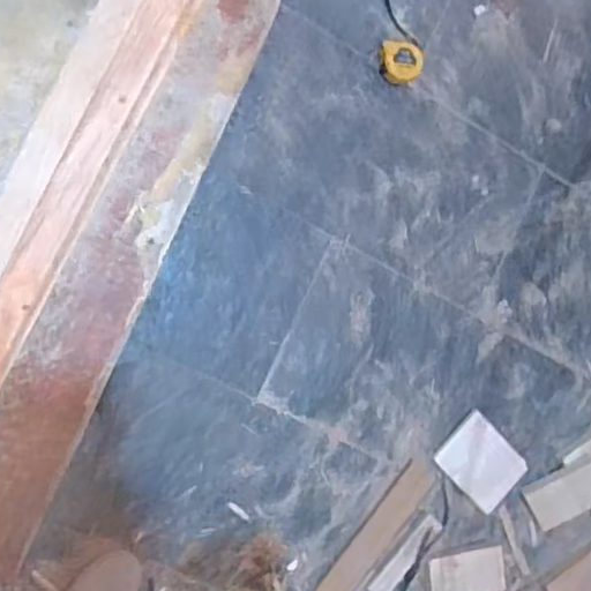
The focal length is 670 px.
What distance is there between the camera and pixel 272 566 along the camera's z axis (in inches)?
42.85

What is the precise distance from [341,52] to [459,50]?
21.7 cm

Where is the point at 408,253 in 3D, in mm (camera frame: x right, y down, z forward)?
(191, -72, 1152)

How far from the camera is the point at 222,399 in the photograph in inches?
41.89

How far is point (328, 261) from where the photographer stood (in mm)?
1113

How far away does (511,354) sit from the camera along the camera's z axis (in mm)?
1208

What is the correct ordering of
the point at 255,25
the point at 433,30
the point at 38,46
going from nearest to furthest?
the point at 38,46 < the point at 255,25 < the point at 433,30

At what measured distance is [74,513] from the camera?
996 millimetres

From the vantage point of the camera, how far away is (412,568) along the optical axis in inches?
45.15

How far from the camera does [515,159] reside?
1201 mm

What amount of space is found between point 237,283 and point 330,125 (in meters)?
0.305

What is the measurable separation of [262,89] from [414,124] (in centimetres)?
27.3

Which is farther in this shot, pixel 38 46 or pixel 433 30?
pixel 433 30

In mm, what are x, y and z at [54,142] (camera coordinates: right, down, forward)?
(-249, -158, 678)

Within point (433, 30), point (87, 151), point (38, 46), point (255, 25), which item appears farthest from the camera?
point (433, 30)

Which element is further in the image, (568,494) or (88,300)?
(568,494)

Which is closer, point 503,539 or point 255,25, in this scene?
point 255,25

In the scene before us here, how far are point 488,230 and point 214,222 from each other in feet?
1.605

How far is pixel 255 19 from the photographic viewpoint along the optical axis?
3.438 ft

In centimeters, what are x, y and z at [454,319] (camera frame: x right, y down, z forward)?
(27.5, 4.1, 117.4)

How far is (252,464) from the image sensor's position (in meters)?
1.075

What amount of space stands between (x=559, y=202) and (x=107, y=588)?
100.8 centimetres

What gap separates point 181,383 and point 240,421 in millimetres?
115
